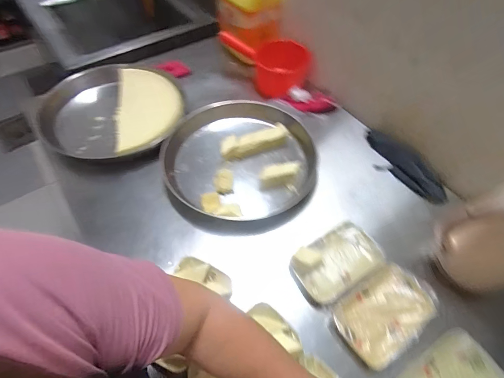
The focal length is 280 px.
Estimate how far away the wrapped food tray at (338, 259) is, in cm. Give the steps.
Opposite edges: (300, 290), (369, 235)
Actual size ~ 18.6 cm
Size in the image = sqrt((369 - 300)**2 + (290 - 235)**2) = 88 px
Depth = focal length * actual size / size in the image = 280 * 18.6 / 88 = 59.2 cm
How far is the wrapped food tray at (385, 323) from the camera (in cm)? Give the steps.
Opposite edges: (349, 348), (424, 281)
Actual size ~ 19.7 cm
Size in the image = sqrt((424 - 349)**2 + (348 - 281)**2) = 101 px
Depth = focal length * actual size / size in the image = 280 * 19.7 / 101 = 54.6 cm
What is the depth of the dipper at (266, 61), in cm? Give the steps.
Opposite edges: (220, 42), (311, 54)
Actual size ~ 31.0 cm
Size in the image = sqrt((311 - 220)**2 + (54 - 42)**2) = 92 px
Depth = focal length * actual size / size in the image = 280 * 31.0 / 92 = 94.3 cm
